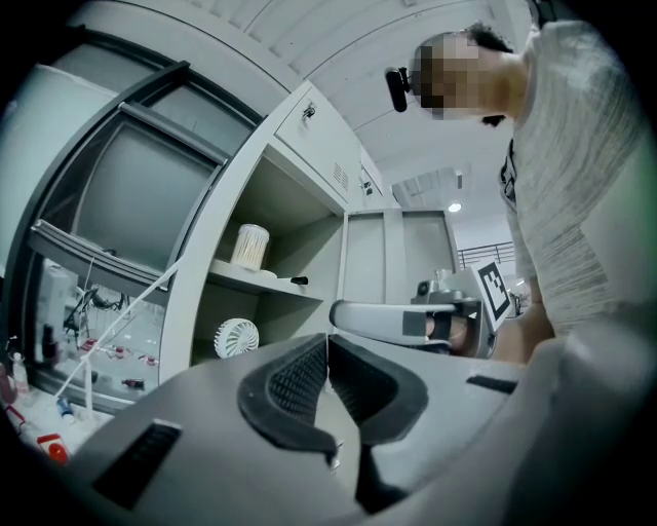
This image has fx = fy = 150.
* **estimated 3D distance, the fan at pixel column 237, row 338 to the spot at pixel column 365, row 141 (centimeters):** 208.4
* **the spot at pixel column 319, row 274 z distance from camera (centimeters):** 41.1
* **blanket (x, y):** not in frame
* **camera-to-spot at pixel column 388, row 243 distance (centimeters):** 33.1
